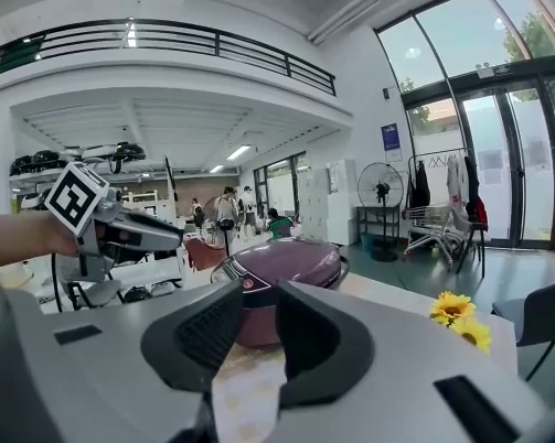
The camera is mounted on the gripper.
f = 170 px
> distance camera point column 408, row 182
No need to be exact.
243 centimeters
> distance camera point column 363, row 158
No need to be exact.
302 centimeters
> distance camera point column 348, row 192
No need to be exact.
312 centimeters
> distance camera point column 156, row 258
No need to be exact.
204 centimeters
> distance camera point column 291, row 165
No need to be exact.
482 centimeters
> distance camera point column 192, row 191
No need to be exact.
533 centimeters
